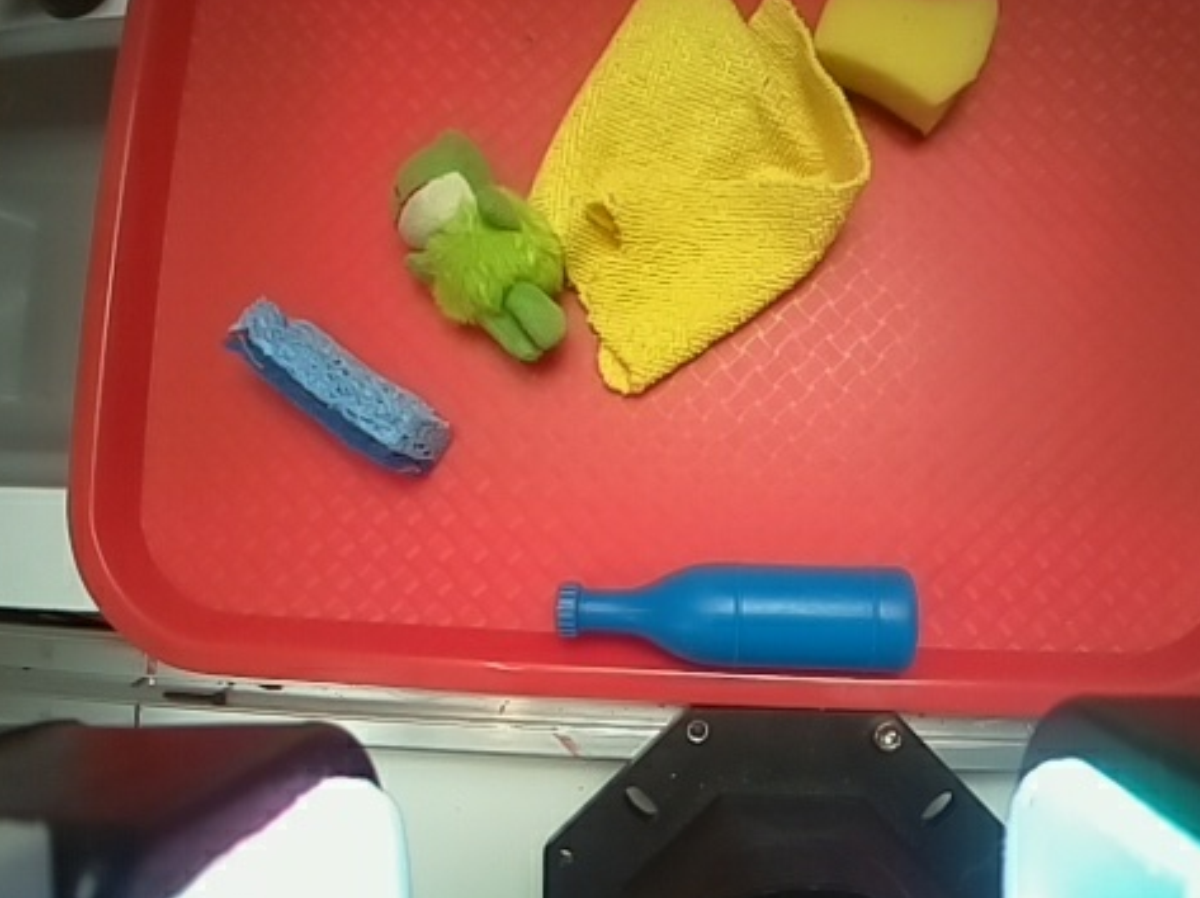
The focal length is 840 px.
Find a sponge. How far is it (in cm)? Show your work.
Position in the image: (361, 407)
Edge pixels: (239, 322), (437, 459)
Size in pixels = sqrt((437 - 239)^2 + (459 - 322)^2) = 241 px
Real size ≈ 7.5 cm
Depth = focal length * real size / size in pixels = 840 * 7.5 / 241 = 26.1 cm
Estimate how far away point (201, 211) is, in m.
0.29
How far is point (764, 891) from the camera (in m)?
0.19
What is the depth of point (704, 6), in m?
0.27
